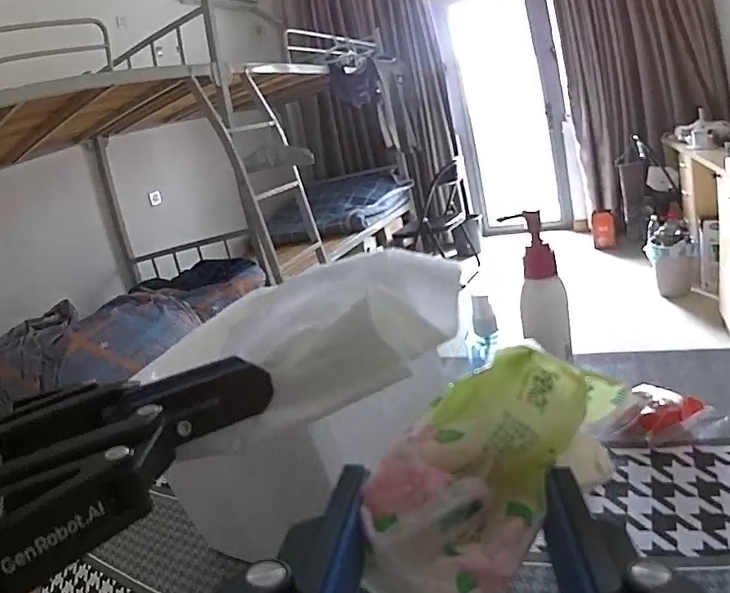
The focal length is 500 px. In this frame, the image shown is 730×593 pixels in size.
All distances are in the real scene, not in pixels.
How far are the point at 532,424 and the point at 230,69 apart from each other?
226.9 centimetres

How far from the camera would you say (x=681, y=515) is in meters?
0.269

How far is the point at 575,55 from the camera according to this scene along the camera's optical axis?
311.6 centimetres

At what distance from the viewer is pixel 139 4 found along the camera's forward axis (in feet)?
8.572

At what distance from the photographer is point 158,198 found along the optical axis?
2873mm

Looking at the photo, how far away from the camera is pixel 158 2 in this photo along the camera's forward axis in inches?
108.41

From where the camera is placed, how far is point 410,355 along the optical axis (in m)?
0.160

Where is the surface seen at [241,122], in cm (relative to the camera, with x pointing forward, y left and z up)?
(346.7, 93.9, 127.9)

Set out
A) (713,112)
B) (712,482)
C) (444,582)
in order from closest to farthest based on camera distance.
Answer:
(444,582)
(712,482)
(713,112)

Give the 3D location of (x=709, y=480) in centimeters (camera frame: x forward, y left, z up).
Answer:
(28.6, -25.0, -13.3)

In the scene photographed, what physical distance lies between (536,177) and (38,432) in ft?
13.056

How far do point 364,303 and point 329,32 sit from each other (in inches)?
167.67

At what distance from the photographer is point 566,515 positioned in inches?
3.31

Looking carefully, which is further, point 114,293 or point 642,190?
point 642,190

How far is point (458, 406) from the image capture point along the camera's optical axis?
4.58 inches

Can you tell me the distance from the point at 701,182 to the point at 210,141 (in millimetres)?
3053

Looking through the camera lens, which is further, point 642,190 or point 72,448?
point 642,190

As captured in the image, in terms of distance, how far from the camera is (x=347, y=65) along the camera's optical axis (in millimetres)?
2903

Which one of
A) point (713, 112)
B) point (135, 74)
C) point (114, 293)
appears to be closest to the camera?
point (135, 74)

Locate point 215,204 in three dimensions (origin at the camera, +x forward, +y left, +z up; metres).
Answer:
(3.317, 1.041, 0.637)

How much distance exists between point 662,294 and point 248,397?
8.517 ft

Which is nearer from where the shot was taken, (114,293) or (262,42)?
(114,293)

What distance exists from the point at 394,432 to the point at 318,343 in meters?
0.173
